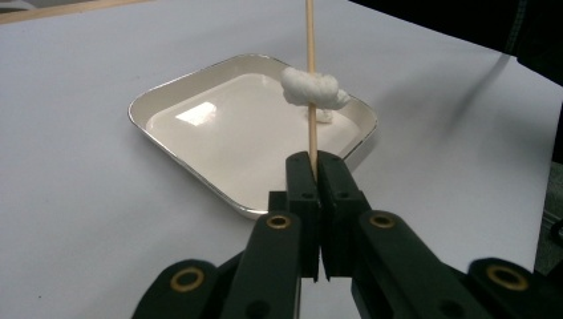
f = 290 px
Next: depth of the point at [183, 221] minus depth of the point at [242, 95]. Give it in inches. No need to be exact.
-4 inches
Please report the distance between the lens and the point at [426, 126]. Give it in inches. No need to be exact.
10 inches
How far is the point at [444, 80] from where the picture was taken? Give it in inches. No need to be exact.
13 inches
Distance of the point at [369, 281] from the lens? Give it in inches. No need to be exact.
3 inches
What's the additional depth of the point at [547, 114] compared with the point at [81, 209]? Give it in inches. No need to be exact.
6 inches
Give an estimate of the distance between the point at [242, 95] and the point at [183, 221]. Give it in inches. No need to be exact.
5 inches
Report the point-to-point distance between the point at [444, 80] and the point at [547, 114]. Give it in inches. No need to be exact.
4 inches
